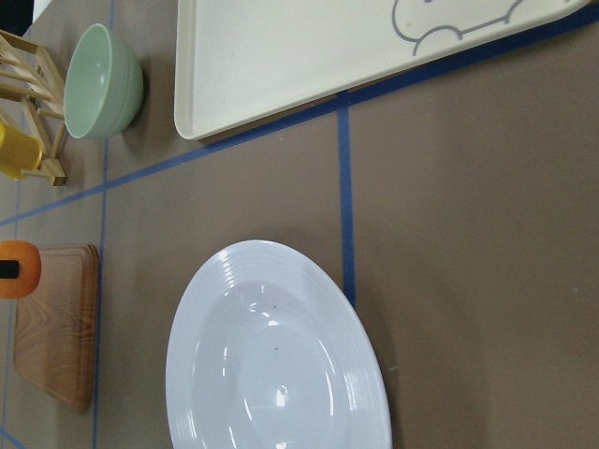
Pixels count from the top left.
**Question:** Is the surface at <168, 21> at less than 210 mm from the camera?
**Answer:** nope

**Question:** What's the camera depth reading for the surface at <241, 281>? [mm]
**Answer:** 329 mm

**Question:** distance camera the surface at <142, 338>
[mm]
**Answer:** 480 mm

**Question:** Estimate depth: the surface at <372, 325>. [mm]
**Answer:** 281 mm

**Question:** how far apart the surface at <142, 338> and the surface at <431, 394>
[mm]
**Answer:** 342 mm

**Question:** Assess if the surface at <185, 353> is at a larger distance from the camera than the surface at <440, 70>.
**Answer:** yep

